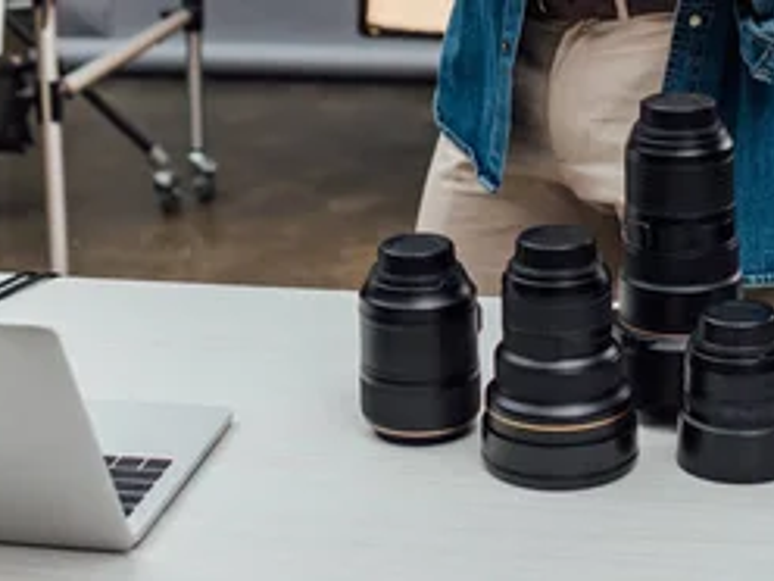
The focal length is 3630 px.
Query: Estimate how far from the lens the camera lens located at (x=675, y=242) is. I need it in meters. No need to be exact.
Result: The depth is 2.18 m.
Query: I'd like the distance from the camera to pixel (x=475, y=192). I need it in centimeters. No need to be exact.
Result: Approximately 275 cm.
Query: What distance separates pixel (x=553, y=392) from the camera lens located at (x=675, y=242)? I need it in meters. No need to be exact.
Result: 0.13 m or so.
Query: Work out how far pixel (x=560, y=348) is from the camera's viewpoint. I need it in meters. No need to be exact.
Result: Roughly 2.12 m.
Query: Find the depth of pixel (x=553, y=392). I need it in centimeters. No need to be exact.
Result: Somewhere near 211 cm.
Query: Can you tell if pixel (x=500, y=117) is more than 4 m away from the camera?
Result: No.
